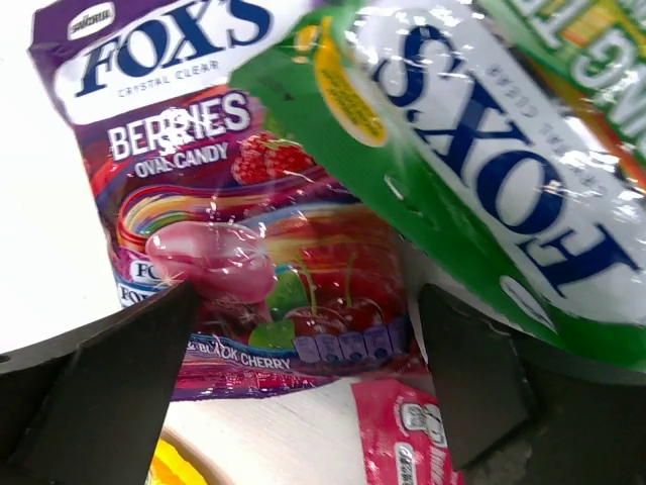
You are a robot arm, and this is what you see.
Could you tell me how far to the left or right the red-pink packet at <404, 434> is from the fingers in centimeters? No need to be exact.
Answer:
right by 4
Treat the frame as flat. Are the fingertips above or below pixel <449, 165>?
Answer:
below
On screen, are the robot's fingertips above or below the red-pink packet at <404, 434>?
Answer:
above
